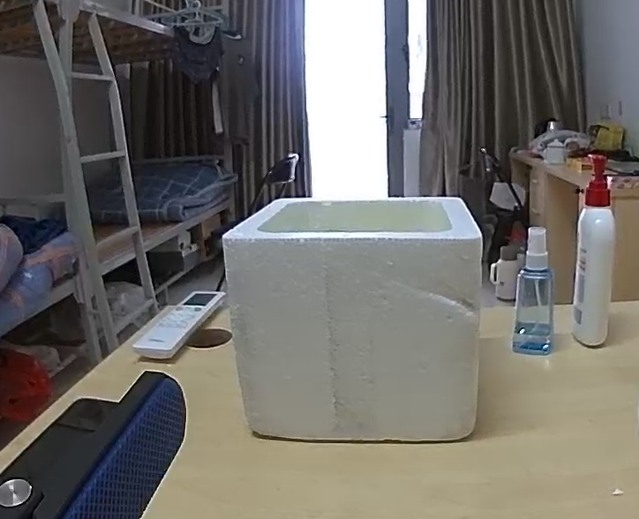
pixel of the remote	column 179, row 323
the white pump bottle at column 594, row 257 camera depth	49 centimeters
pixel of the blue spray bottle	column 534, row 292
